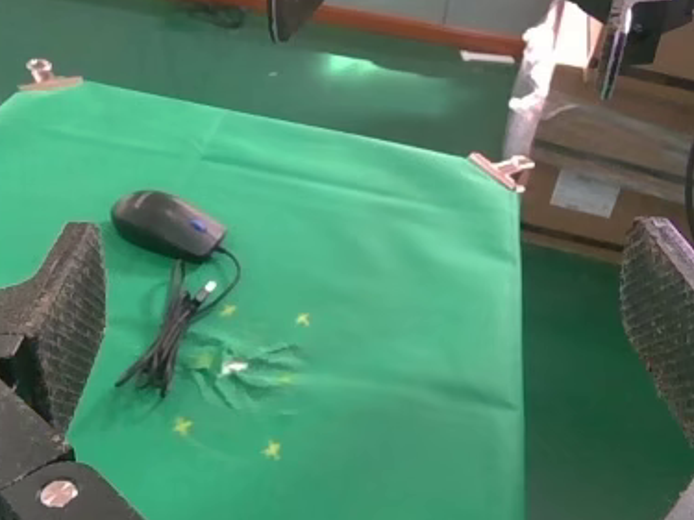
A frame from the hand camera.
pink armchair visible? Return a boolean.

False

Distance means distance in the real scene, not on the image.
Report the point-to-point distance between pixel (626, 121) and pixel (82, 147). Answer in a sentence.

I'd say 127.0 centimeters.

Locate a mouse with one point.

(167, 222)

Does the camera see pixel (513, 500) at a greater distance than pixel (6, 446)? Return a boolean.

True

